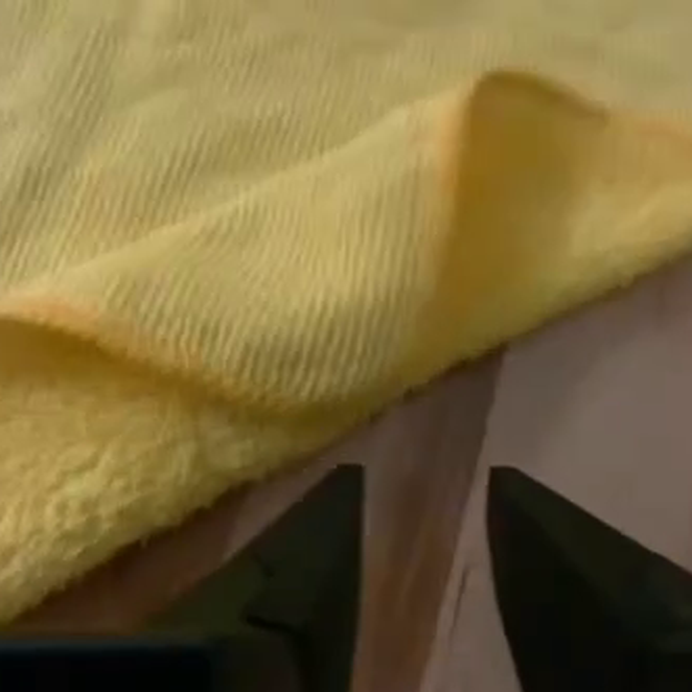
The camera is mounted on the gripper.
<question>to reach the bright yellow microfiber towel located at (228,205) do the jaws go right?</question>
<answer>no</answer>
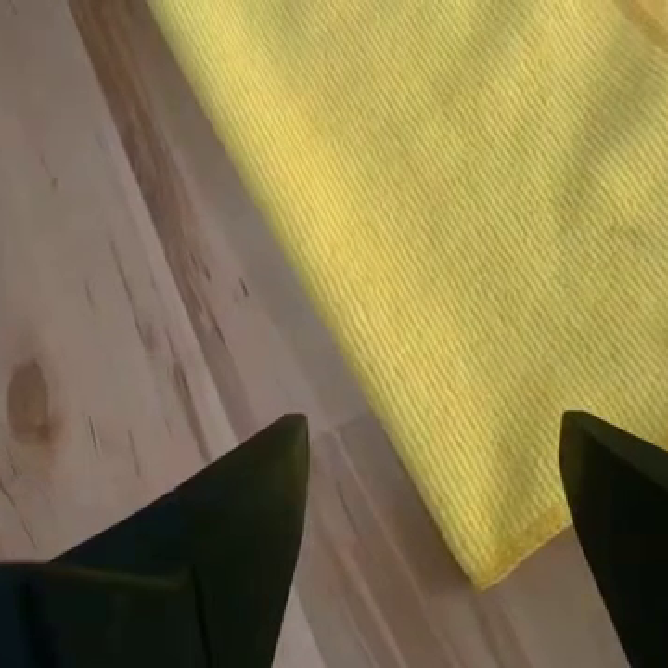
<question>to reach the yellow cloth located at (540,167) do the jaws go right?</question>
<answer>yes</answer>
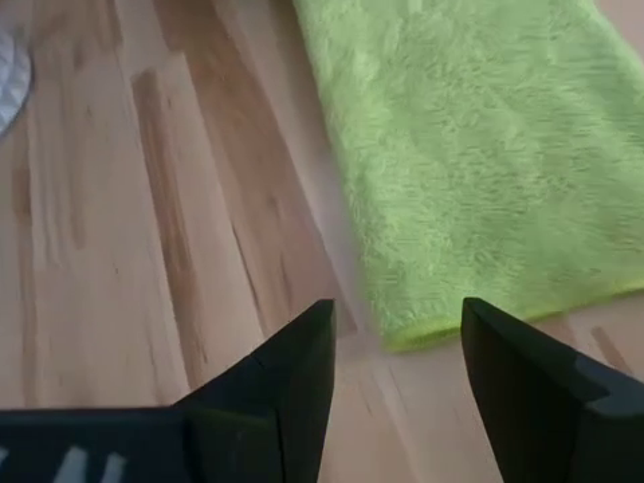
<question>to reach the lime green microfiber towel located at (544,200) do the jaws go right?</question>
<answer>yes</answer>
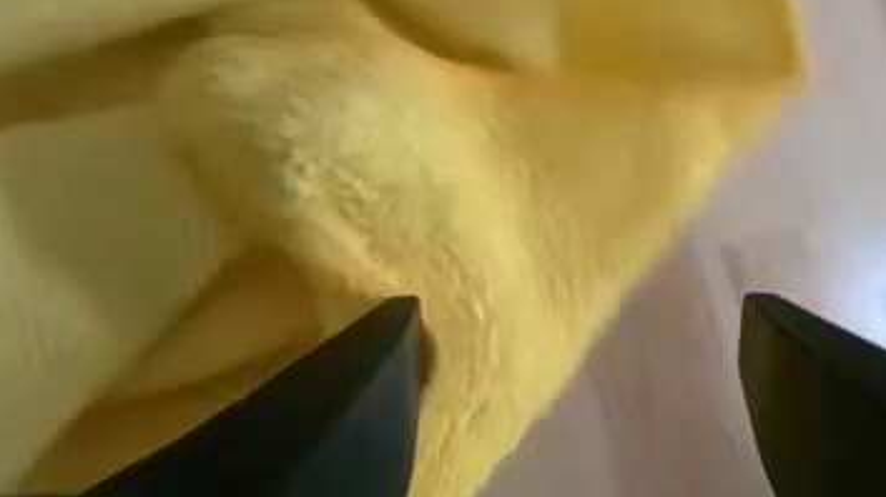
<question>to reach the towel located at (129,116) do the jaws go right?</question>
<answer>no</answer>
